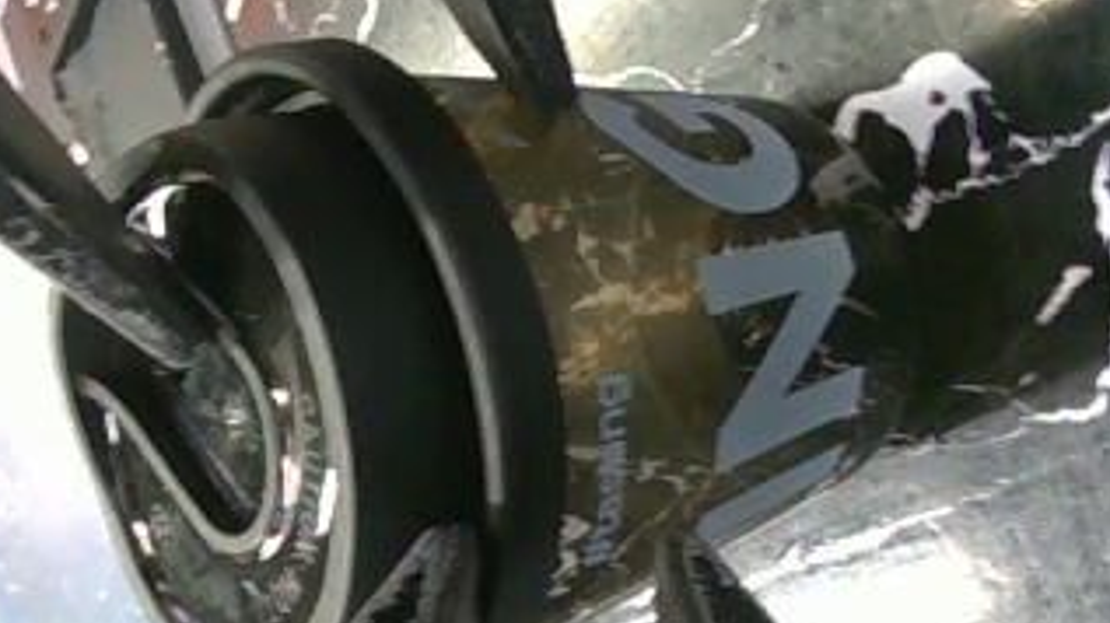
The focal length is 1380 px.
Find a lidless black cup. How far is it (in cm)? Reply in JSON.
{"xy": [597, 334], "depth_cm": 15.4}
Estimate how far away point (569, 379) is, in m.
0.151
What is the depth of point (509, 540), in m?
0.146
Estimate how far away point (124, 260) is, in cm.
15.0
